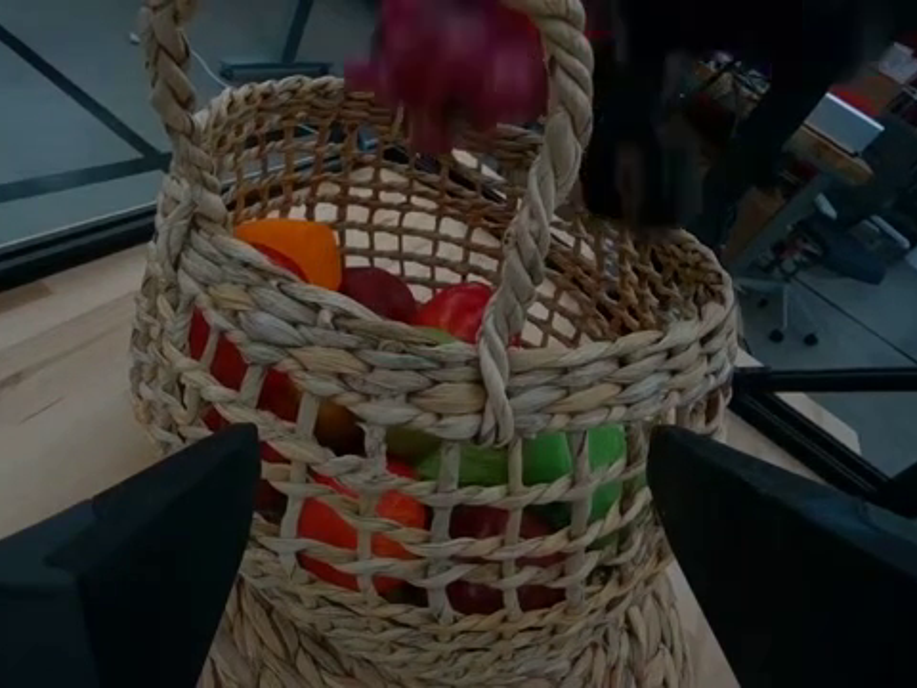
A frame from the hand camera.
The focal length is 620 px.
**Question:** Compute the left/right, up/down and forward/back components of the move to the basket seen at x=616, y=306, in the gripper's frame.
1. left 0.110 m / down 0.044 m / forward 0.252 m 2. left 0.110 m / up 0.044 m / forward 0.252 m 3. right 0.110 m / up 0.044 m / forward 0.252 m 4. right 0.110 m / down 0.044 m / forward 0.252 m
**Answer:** 4

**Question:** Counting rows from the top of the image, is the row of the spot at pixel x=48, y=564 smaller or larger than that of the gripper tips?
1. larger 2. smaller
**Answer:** 1

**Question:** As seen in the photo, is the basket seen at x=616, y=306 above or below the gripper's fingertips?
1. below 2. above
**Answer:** 2

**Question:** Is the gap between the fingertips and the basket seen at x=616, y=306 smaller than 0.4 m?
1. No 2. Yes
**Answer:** 2

